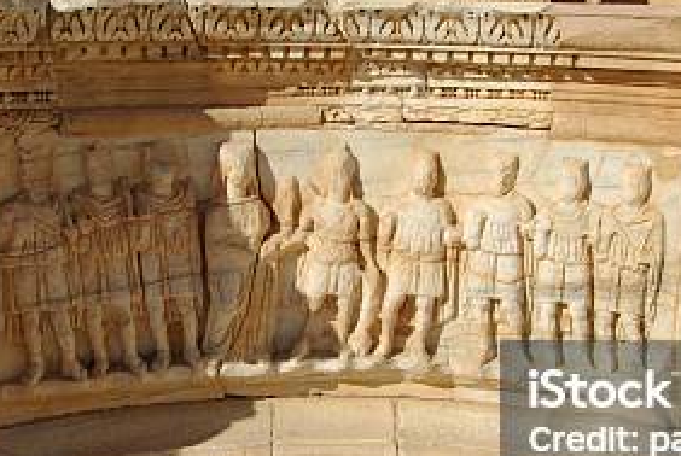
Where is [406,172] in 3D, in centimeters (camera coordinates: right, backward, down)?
(38, -720, -32)

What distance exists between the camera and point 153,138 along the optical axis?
7023 millimetres

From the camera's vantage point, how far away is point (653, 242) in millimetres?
6774

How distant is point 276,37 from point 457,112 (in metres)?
1.11

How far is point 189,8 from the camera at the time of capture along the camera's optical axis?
659 cm

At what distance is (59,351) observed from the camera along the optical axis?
274 inches

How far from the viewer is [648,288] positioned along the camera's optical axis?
270 inches

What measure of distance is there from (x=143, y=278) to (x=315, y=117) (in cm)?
132

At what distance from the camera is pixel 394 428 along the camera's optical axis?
721 centimetres

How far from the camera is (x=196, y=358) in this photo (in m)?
7.18

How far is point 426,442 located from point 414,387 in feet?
1.23

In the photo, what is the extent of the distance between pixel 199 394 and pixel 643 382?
8.25ft

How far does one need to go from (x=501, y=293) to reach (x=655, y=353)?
2.99 feet

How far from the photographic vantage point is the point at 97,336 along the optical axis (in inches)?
274

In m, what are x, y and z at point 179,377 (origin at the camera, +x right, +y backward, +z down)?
(-0.91, -7.15, 0.85)

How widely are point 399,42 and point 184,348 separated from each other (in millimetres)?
2115

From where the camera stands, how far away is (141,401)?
7156mm

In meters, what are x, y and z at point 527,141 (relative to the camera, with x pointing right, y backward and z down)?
(1.04, -7.03, -0.48)
